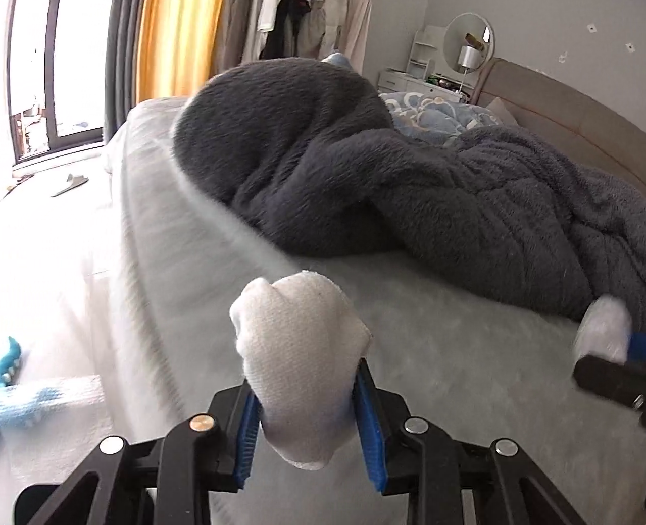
[request] Estimate how far from the lens the dark grey fleece blanket at (411, 180) is. Don't guess: give 'none' if it isn't shown.
[reply] 24.1 cm.
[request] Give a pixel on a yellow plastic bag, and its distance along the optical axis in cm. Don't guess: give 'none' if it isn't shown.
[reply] none
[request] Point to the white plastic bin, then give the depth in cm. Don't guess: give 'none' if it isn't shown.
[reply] none
